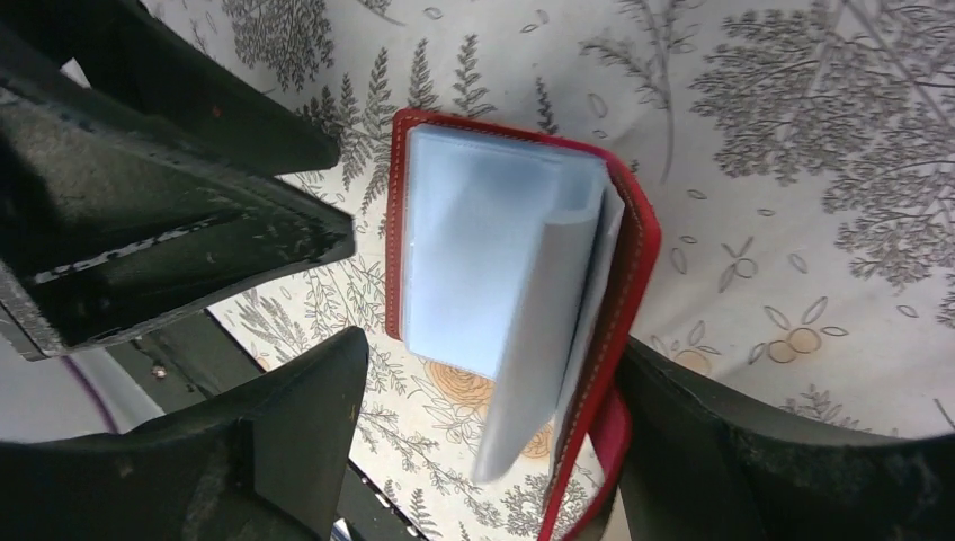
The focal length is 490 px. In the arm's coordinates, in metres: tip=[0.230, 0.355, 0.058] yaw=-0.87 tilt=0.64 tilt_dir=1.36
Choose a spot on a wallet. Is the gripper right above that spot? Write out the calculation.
Wallet: at (521, 228)
Spot straight below the gripper: (520, 292)
Gap right in the picture ≈ 0.000 m
Gap up in the picture ≈ 0.025 m
Picture right, in the arm's axes = (cos(yaw), sin(yaw)) = (cos(-0.87), sin(-0.87)) = (0.645, -0.764)
Picture up, in the arm's axes = (-sin(yaw), cos(yaw)) = (0.764, 0.645)
Move = gap right × picture right + gap up × picture up = 0.000 × (0.645, -0.764) + 0.025 × (0.764, 0.645) = (0.019, 0.016) m
Goal = tip + move = (0.230, 0.355) + (0.019, 0.016) = (0.249, 0.371) m
Length of the move = √(0.019² + 0.016²) = 0.025 m
Lined up (within 0.02 m)? 0.025 ≥ 0.02, so no
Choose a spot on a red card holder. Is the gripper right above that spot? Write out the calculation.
Red card holder: at (598, 417)
Spot straight below the gripper: (520, 292)
Gap right in the picture ≈ 0.039 m
Gap up in the picture ≈ -0.013 m
Picture right, in the arm's axes = (cos(yaw), sin(yaw)) = (cos(-0.87), sin(-0.87)) = (0.645, -0.764)
Picture up, in the arm's axes = (-sin(yaw), cos(yaw)) = (0.764, 0.645)
Move = gap right × picture right + gap up × picture up = 0.039 × (0.645, -0.764) + (-0.013) × (0.764, 0.645) = (0.015, -0.038) m
Goal = tip + move = (0.230, 0.355) + (0.015, -0.038) = (0.245, 0.317) m
Length of the move = √(0.015² + (-0.038)²) = 0.041 m
Lined up (within 0.02 m)? 0.041 ≥ 0.02, so no
